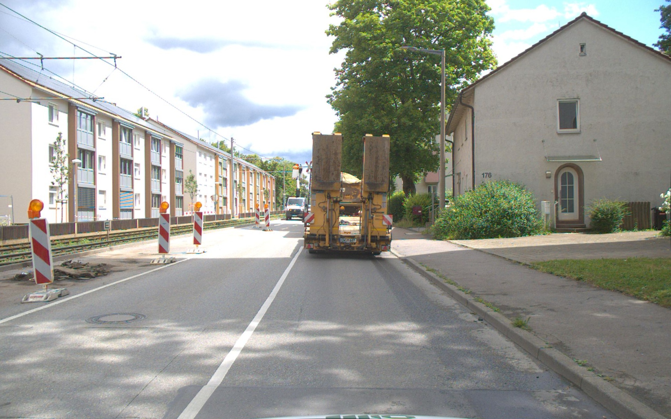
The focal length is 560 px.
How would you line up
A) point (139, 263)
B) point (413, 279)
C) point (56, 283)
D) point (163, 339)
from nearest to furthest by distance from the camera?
point (163, 339), point (56, 283), point (413, 279), point (139, 263)

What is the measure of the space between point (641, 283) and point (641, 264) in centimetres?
318

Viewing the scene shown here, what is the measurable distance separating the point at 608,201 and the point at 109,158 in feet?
123

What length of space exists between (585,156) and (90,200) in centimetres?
3366

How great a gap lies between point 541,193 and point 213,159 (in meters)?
60.6

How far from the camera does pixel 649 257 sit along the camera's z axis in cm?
1285

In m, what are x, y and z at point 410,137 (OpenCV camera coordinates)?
(4.48, -4.26, 36.56)

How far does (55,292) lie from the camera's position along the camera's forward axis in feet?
30.1

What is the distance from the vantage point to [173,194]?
60242 millimetres

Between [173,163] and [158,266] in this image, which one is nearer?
[158,266]

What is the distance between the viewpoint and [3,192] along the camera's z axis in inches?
1379

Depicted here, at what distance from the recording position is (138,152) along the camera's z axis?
169 ft

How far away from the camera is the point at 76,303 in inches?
346

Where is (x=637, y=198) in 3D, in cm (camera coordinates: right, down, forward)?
(1243, -32, 2368)

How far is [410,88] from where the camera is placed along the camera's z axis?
1440 inches

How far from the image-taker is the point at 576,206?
24.3 m

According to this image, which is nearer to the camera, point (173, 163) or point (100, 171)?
point (100, 171)

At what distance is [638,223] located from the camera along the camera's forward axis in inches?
895

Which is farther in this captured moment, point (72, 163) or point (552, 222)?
point (72, 163)

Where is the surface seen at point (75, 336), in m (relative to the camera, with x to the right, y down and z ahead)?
(-3.13, 1.47, 6.65)

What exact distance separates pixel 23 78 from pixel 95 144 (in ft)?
25.4

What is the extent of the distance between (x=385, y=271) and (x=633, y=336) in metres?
7.56

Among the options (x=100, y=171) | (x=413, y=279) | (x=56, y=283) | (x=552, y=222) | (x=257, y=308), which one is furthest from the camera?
(x=100, y=171)
